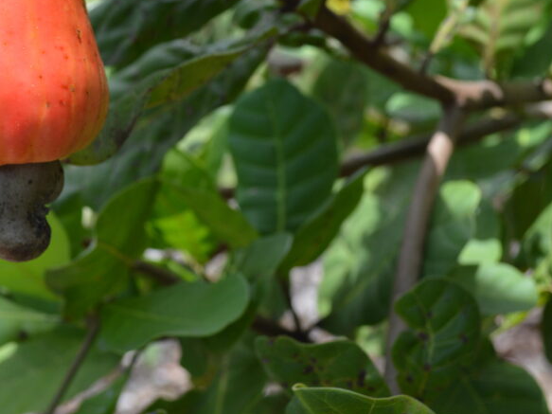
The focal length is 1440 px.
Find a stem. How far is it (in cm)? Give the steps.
Position in the image: (419, 223)
Edges: (392, 391), (450, 104)
Span in the image = √((450 - 392)² + (391 - 104)²) = 293 px
Real span ≈ 12.0 cm
Depth = focal length × real span / span in the image = 1440 × 12.0 / 293 = 59.0 cm
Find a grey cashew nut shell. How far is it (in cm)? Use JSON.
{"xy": [13, 207], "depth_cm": 39.7}
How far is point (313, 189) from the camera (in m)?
0.602
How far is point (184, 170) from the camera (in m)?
0.625
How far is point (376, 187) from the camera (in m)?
0.679
